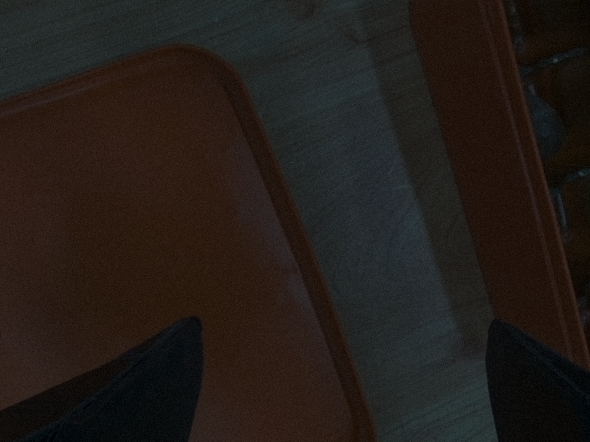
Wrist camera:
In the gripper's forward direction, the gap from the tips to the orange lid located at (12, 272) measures 1.7 inches.
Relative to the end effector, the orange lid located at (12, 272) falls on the left.
